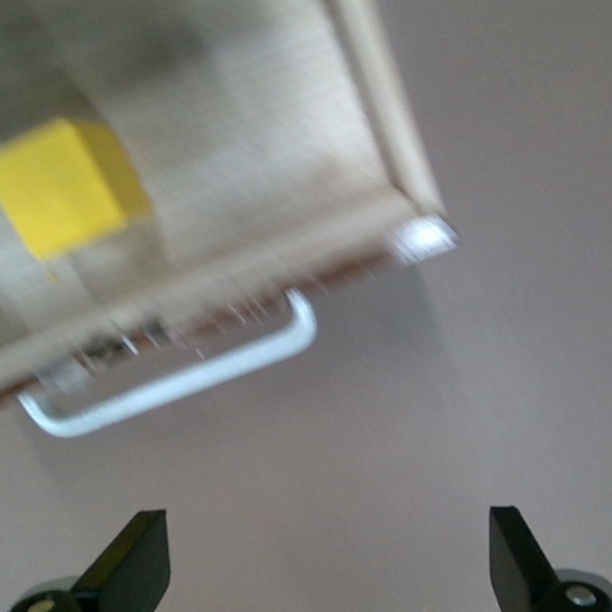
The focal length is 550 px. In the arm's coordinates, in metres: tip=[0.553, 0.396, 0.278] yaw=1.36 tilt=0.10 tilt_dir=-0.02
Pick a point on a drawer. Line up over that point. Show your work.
Drawer: pixel (250, 98)
Where the gripper would land: (341, 319)
Offset right in the image ≈ -0.043 m
Offset up in the image ≈ 0.146 m
Image right, in the arm's axes = (cos(yaw), sin(yaw)) = (cos(1.36), sin(1.36)) = (0.209, 0.978)
Image up, in the arm's axes = (-sin(yaw), cos(yaw)) = (-0.978, 0.209)
Move = offset right × image right + offset up × image up = -0.043 × (0.209, 0.978) + 0.146 × (-0.978, 0.209) = (-0.152, -0.012) m
New position = tip + move = (0.553, 0.396) + (-0.152, -0.012) = (0.401, 0.384) m
Distance to move = √((-0.152)² + (-0.012)²) = 0.152 m
Lined up before moving (within 0.02 m)? 0.152 ≥ 0.02, so no
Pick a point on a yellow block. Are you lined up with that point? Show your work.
Yellow block: pixel (65, 183)
Where the gripper would land: (341, 319)
Offset right in the image ≈ -0.120 m
Offset up in the image ≈ 0.103 m
Image right, in the arm's axes = (cos(yaw), sin(yaw)) = (cos(1.36), sin(1.36)) = (0.209, 0.978)
Image up, in the arm's axes = (-sin(yaw), cos(yaw)) = (-0.978, 0.209)
Move = offset right × image right + offset up × image up = -0.120 × (0.209, 0.978) + 0.103 × (-0.978, 0.209) = (-0.126, -0.096) m
New position = tip + move = (0.553, 0.396) + (-0.126, -0.096) = (0.427, 0.300) m
Distance to move = √((-0.126)² + (-0.096)²) = 0.158 m
Lined up (within 0.02 m)? 0.158 ≥ 0.02, so no
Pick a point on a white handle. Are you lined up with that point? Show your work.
White handle: pixel (284, 344)
Where the gripper would land: (341, 319)
Offset right in the image ≈ -0.047 m
Offset up in the image ≈ -0.019 m
Image right, in the arm's axes = (cos(yaw), sin(yaw)) = (cos(1.36), sin(1.36)) = (0.209, 0.978)
Image up, in the arm's axes = (-sin(yaw), cos(yaw)) = (-0.978, 0.209)
Move = offset right × image right + offset up × image up = -0.047 × (0.209, 0.978) + (-0.019) × (-0.978, 0.209) = (0.009, -0.050) m
New position = tip + move = (0.553, 0.396) + (0.009, -0.050) = (0.562, 0.346) m
Distance to move = √(0.009² + (-0.050)²) = 0.051 m
Lined up (within 0.02 m)? 0.051 ≥ 0.02, so no
